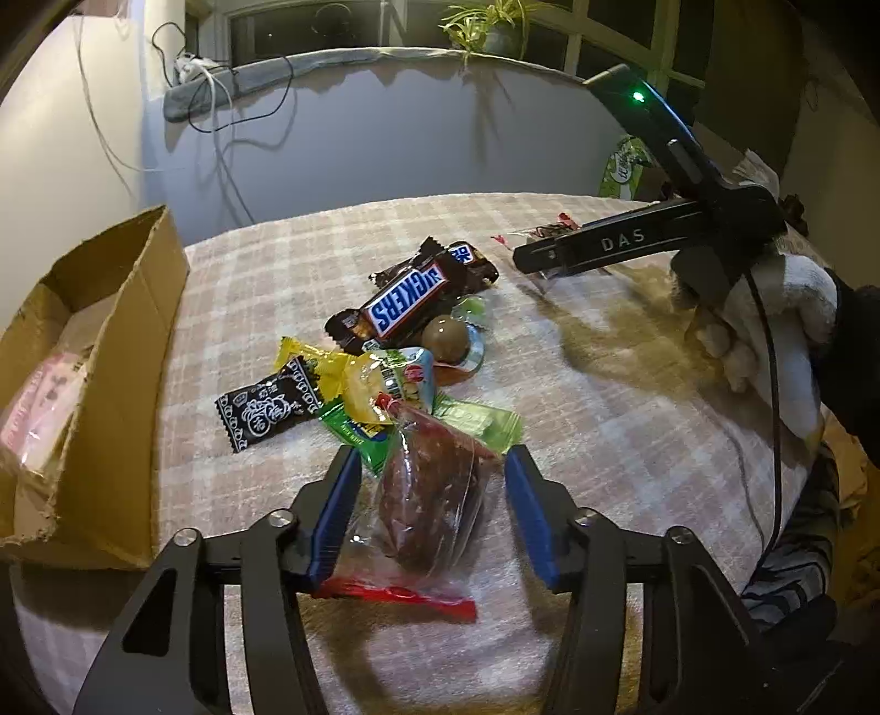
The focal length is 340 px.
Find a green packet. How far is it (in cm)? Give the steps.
Pixel: (496, 428)
Opposite edges: (433, 412), (521, 437)
Apparent size = √((521 - 433)² + (437 - 412)²) = 91 px
Actual size ≈ 4.2 cm
Distance = focal length × actual size / apparent size = 340 × 4.2 / 91 = 15.7 cm
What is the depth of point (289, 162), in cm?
55.0
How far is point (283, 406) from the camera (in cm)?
14.3
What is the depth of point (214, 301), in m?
0.203
